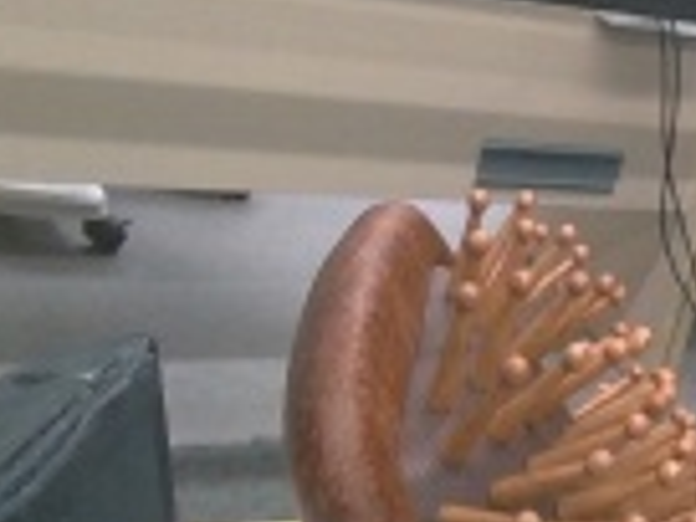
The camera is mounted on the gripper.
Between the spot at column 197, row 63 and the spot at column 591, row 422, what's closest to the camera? Between the spot at column 197, row 63 and the spot at column 591, row 422, the one closer to the camera is the spot at column 591, row 422.
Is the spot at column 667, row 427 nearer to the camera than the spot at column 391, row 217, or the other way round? In the depth comparison of the spot at column 391, row 217 and the spot at column 667, row 427, the closer one is the spot at column 667, row 427.
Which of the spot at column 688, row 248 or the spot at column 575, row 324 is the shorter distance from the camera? Of the two, the spot at column 688, row 248 and the spot at column 575, row 324, the one nearest the camera is the spot at column 575, row 324.
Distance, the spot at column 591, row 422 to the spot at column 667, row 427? The real-world distance between the spot at column 591, row 422 and the spot at column 667, row 427 is approximately 1.1 centimetres.
